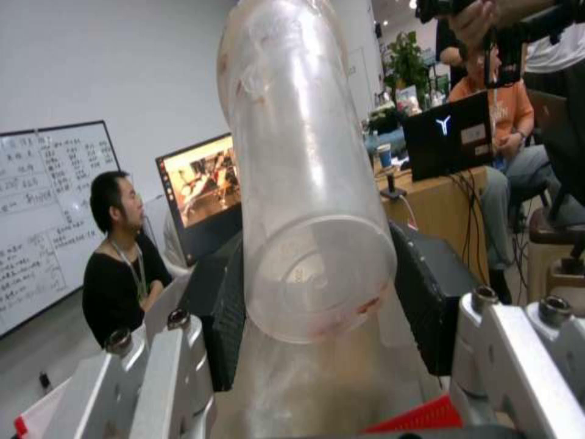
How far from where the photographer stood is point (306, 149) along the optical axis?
4.04 inches

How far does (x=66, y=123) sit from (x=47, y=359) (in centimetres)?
133.9

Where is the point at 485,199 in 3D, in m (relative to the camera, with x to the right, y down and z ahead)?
(0.922, -0.082, 1.394)

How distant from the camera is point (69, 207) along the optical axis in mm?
2178

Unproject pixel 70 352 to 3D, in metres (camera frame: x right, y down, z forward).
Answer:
(-1.689, 0.747, 2.247)

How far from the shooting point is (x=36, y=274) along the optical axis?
6.384 feet

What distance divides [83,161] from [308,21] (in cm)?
274.6

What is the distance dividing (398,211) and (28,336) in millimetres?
2476

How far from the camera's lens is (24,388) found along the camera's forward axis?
1985mm

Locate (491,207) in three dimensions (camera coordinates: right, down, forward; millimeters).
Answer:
(955, -52, 1400)

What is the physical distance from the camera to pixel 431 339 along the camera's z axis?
85mm

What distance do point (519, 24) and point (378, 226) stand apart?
0.697 metres

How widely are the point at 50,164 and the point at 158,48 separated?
162.5 cm

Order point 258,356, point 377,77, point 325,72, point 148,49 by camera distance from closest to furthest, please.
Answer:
point 325,72 < point 258,356 < point 148,49 < point 377,77

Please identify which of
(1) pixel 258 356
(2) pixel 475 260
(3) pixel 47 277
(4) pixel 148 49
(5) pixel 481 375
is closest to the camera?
(5) pixel 481 375

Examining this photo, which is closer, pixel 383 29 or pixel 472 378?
pixel 472 378

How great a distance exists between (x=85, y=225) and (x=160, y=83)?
1483mm

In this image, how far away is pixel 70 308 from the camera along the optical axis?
2.270 metres

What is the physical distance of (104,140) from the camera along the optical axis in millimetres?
2498

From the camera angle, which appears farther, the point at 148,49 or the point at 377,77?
the point at 377,77

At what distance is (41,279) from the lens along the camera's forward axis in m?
1.963

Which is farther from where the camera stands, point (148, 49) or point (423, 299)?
point (148, 49)

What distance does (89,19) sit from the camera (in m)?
2.602
